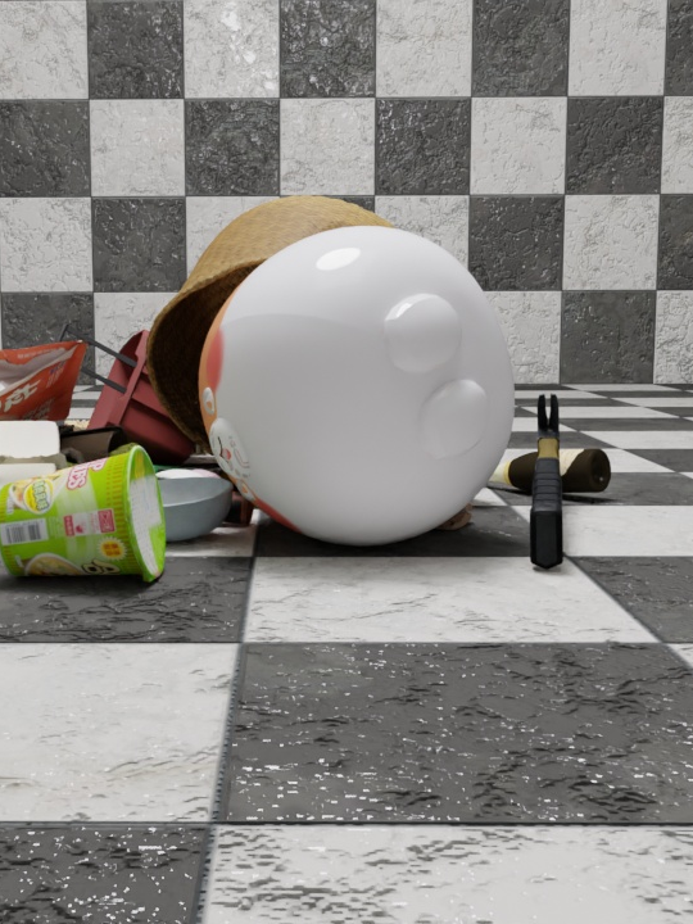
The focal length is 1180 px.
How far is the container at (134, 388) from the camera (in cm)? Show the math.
Edge pixels: (66, 325), (189, 458)
True size across the line of sight: about 21.6 cm
Size in the image = sqrt((189 - 66)^2 + (458 - 325)^2) = 181 px
Depth = focal length * true size / size in the image = 1180 * 21.6 / 181 = 140.8 cm
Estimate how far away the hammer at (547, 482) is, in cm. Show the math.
Edge pixels: (547, 396), (546, 569)
True size across the line of sight: about 15.2 cm
Size in the image = sqrt((547 - 546)^2 + (569 - 396)^2) = 173 px
Depth = focal length * true size / size in the image = 1180 * 15.2 / 173 = 103.7 cm
